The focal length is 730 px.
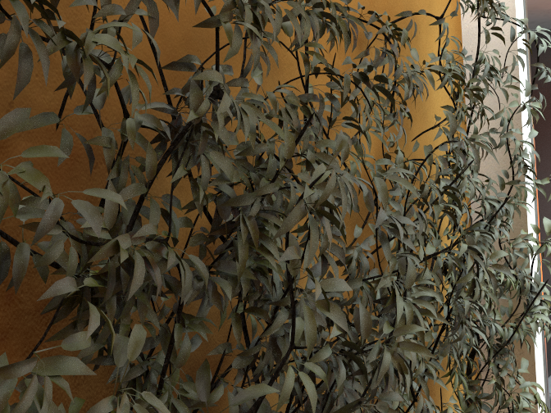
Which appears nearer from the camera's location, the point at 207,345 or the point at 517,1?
the point at 207,345

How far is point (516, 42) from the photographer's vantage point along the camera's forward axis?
3.02 meters

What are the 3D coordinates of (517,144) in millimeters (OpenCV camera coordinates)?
(897, -228, 2629)

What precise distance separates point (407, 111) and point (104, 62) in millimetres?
1028

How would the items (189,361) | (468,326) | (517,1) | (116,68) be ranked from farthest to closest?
(517,1), (468,326), (189,361), (116,68)

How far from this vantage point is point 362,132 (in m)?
1.82

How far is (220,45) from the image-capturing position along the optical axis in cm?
185

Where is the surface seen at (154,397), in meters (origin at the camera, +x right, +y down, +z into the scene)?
(-0.16, 0.25, 0.98)

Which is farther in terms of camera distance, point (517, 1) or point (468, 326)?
point (517, 1)

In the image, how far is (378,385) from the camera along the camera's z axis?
139 cm

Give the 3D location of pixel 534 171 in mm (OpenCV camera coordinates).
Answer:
(990, -132, 2717)

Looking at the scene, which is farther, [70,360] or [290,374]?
[290,374]

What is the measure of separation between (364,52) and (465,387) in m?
1.45

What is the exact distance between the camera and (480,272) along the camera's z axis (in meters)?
2.61

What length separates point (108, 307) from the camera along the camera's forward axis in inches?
49.7

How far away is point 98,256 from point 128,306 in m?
0.23

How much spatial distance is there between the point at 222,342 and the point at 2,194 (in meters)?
0.88

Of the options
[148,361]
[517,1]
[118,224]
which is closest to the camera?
[118,224]

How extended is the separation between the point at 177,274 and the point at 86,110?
502 mm

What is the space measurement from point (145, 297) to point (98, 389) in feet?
1.12

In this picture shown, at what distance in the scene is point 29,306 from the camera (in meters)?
1.40

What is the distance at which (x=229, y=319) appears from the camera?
1850 millimetres

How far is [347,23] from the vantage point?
1.85m
